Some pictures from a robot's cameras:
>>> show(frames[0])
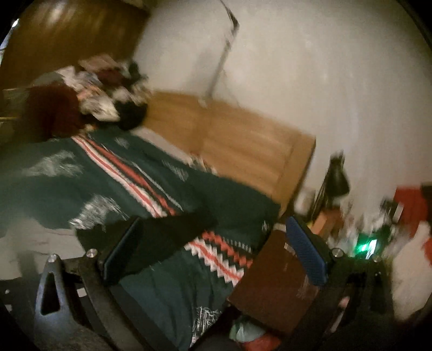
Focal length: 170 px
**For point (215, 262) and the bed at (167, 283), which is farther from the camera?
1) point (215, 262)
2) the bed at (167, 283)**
1) point (215, 262)

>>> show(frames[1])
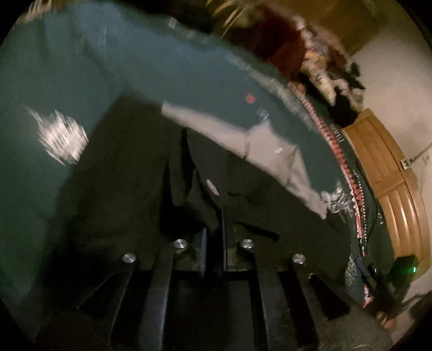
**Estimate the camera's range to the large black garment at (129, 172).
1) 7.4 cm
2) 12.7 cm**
2) 12.7 cm

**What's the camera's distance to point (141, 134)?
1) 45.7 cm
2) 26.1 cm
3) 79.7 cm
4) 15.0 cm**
4) 15.0 cm

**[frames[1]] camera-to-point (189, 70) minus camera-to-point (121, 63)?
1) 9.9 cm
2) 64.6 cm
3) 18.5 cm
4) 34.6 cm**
1) 9.9 cm

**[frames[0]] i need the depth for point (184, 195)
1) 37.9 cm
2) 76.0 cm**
2) 76.0 cm

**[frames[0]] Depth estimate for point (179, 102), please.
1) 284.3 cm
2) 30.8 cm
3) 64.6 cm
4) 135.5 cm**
4) 135.5 cm

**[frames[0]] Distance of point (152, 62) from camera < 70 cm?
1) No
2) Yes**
1) No

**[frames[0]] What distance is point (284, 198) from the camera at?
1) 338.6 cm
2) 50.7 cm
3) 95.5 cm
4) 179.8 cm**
3) 95.5 cm

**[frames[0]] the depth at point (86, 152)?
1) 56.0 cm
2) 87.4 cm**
2) 87.4 cm

